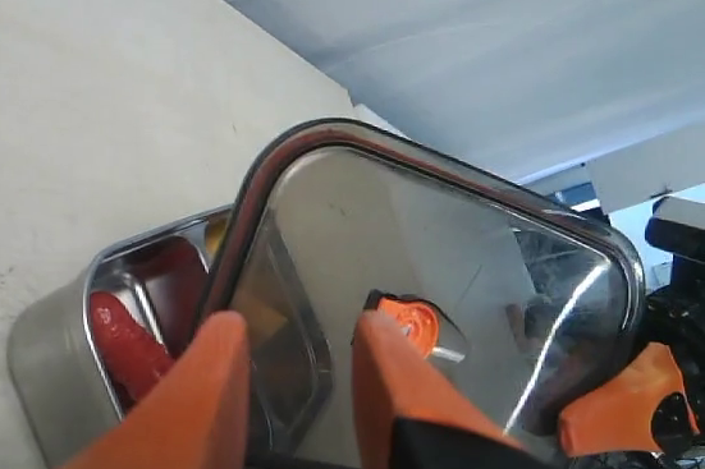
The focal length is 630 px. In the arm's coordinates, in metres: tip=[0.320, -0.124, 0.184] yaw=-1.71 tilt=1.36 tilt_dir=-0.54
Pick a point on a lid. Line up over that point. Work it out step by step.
Lid: pixel (488, 248)
Spot straight below the gripper: left of the picture
Gap right in the picture ≈ 0.097 m
Gap up in the picture ≈ 0.085 m
Picture right, in the arm's axes = (cos(yaw), sin(yaw)) = (cos(-1.71), sin(-1.71)) = (-0.139, -0.990)
Picture up, in the arm's axes = (-sin(yaw), cos(yaw)) = (0.990, -0.139)
Move = gap right · picture right + gap up · picture up = 0.097 · (-0.139, -0.990) + 0.085 · (0.990, -0.139) = (0.071, -0.108) m
Target = tip + move = (0.320, -0.124) + (0.071, -0.108) = (0.391, -0.232) m
Length of the move = √(0.071² + (-0.108)²) = 0.129 m
Lined up before moving (within 0.02 m)? 0.129 ≥ 0.02, so no
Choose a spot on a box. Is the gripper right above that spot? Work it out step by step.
Box: pixel (54, 363)
Spot straight below the gripper: left of the picture
Gap right in the picture ≈ 0.071 m
Gap up in the picture ≈ 0.076 m
Picture right, in the arm's axes = (cos(yaw), sin(yaw)) = (cos(-1.71), sin(-1.71)) = (-0.139, -0.990)
Picture up, in the arm's axes = (-sin(yaw), cos(yaw)) = (0.990, -0.139)
Move = gap right · picture right + gap up · picture up = 0.071 · (-0.139, -0.990) + 0.076 · (0.990, -0.139) = (0.065, -0.081) m
Target = tip + move = (0.320, -0.124) + (0.065, -0.081) = (0.385, -0.205) m
Length of the move = √(0.065² + (-0.081)²) = 0.104 m
Lined up (within 0.02 m)? 0.104 ≥ 0.02, so no
